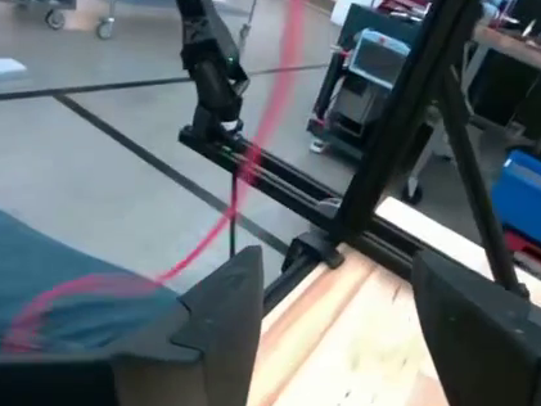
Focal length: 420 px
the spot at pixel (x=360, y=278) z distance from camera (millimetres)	465
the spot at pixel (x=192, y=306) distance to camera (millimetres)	73
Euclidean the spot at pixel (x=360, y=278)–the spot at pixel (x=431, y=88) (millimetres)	217
